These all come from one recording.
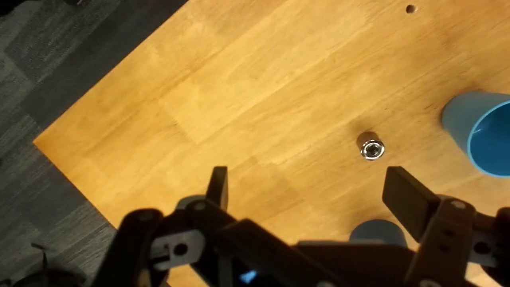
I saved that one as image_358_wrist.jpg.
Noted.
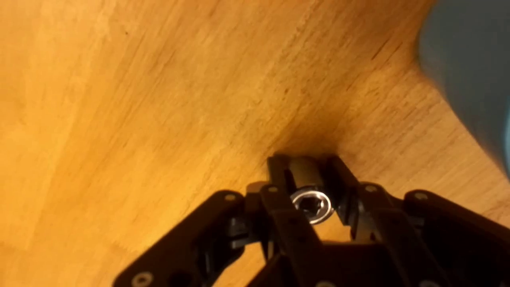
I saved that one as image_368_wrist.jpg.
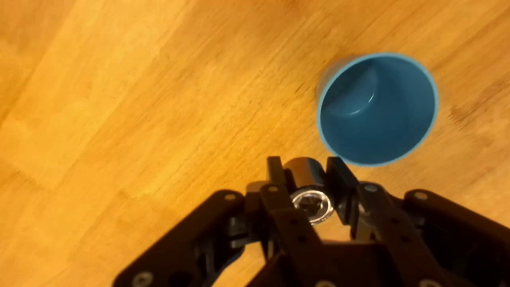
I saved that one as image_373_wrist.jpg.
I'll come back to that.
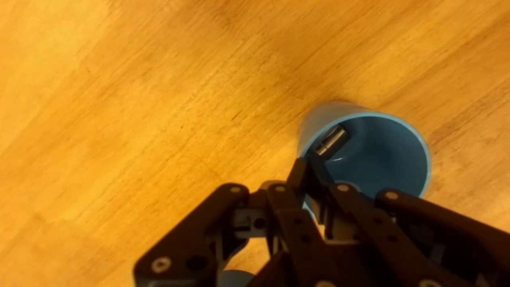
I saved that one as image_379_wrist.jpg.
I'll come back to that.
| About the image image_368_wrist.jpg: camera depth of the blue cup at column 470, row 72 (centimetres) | 9 |
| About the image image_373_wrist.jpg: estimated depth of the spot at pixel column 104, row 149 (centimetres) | 32 |
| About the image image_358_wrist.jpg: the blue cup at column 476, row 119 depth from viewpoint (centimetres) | 28 |
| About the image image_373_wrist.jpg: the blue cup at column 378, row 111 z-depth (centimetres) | 26 |
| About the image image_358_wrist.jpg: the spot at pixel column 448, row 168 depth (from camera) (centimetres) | 37 |
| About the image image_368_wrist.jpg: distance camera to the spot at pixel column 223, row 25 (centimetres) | 14 |
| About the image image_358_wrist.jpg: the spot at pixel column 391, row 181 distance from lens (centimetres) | 15 |
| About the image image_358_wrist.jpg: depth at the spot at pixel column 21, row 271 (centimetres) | 173 |
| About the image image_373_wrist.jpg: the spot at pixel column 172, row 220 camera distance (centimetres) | 35 |
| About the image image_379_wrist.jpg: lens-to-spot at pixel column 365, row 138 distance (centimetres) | 25 |
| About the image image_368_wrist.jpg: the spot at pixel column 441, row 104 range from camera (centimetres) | 15 |
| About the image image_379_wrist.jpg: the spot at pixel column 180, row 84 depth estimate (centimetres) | 24 |
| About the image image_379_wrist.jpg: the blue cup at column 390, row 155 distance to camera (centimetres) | 22 |
